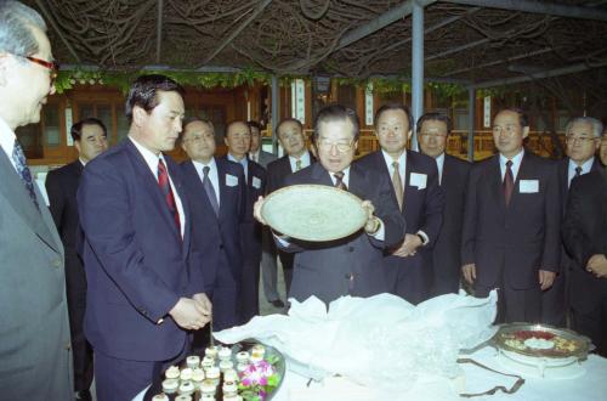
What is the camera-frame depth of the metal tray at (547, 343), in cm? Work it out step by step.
Edges: (492, 338), (592, 345)
Actual size across the view ≈ 35.4 cm
Size in pixels = √((592 − 492)² + (345 − 338)²) = 100 px
Focal length ≈ 450 px
Distance from the camera = focal length × actual size ÷ size in pixels = 450 × 35.4 ÷ 100 = 159.3 cm
